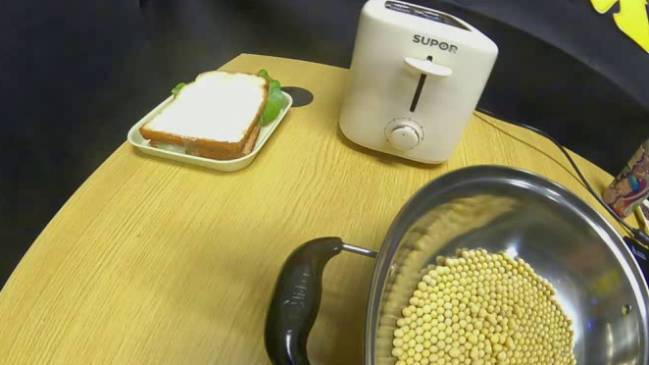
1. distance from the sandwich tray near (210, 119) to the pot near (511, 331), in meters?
0.310 m
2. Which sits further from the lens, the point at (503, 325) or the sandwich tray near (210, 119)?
the sandwich tray near (210, 119)
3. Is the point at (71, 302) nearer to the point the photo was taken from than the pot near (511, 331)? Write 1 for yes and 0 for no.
1
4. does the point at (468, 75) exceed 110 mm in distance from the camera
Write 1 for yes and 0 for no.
1
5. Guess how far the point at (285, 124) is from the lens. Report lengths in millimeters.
327 mm
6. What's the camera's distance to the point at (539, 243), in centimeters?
22.0 cm
